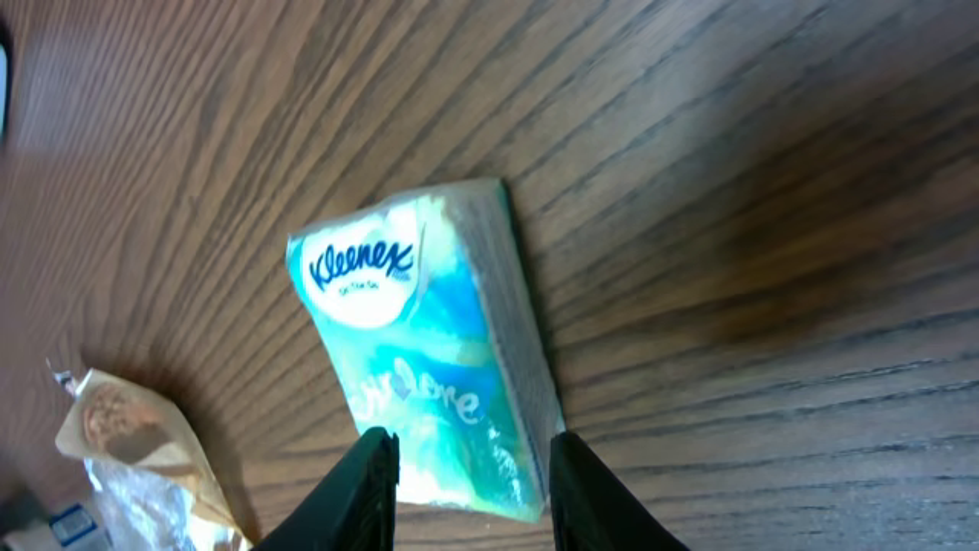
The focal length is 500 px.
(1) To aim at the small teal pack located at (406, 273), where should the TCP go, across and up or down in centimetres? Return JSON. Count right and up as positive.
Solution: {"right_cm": -1.6, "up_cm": 2.9}
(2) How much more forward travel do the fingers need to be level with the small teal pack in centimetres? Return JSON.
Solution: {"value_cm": 2.1}
